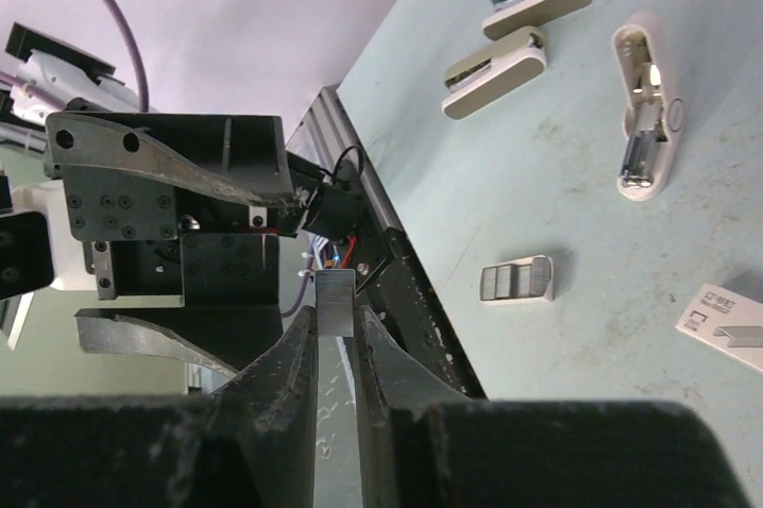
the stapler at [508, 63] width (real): 5 centimeters
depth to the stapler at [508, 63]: 40 centimeters
